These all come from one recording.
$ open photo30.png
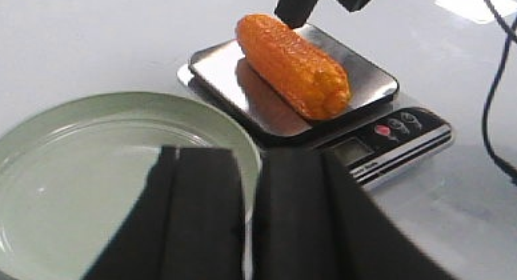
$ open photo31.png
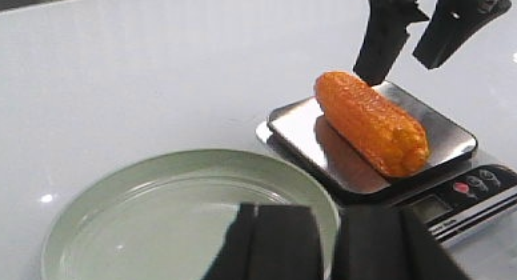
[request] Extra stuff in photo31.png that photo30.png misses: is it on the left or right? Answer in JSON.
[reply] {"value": "left"}
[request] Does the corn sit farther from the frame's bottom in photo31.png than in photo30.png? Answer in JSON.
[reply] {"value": "no"}
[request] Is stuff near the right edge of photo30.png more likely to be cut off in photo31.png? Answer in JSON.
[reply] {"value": "yes"}
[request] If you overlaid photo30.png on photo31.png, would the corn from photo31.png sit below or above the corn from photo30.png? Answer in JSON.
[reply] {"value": "below"}
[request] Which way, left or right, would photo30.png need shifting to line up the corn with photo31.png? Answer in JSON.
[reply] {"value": "right"}
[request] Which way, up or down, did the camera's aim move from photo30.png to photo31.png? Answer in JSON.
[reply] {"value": "up"}
